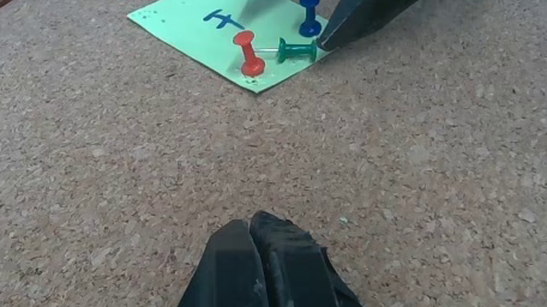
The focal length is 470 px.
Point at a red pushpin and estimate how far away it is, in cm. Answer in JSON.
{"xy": [252, 67], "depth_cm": 15.0}
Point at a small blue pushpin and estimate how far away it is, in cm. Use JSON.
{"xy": [311, 28], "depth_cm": 16.4}
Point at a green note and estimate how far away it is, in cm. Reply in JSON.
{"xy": [198, 19], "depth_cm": 17.8}
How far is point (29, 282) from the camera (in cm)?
10.5
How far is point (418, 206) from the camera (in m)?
0.111
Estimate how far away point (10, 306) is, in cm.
10.1
